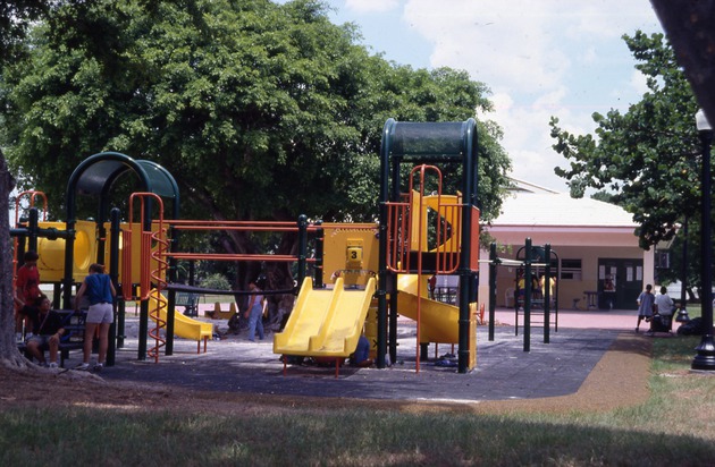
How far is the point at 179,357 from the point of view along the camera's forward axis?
17312 mm

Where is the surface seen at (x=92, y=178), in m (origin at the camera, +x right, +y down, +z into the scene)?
(-4.63, -0.96, 17.36)

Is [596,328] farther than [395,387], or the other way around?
[596,328]

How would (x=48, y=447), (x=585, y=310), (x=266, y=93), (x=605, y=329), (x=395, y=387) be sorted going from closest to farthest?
(x=48, y=447)
(x=395, y=387)
(x=266, y=93)
(x=605, y=329)
(x=585, y=310)

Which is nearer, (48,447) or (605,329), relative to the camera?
(48,447)

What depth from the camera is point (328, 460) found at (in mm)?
6730

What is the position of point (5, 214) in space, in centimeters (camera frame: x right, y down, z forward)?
(-408, -22, 1152)

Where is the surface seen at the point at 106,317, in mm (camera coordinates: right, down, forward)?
(-3678, 1237, 14547)

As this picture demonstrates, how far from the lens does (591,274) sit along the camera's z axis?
47406 mm

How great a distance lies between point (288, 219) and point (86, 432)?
19101 mm

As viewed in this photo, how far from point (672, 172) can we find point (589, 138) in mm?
2060

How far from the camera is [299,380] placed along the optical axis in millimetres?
13930

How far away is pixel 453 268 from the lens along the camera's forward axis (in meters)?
15.9

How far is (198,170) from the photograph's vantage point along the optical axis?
2312cm

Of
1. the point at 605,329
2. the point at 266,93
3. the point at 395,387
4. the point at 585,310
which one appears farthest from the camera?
the point at 585,310

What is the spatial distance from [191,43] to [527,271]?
916cm

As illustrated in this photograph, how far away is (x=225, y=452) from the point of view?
22.6 ft

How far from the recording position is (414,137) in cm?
1591

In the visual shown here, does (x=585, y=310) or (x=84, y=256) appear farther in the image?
(x=585, y=310)

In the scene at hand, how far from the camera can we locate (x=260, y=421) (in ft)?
27.0

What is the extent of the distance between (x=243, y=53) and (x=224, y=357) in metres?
7.62

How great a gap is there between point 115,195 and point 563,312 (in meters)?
26.0

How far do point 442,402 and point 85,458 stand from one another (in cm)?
552
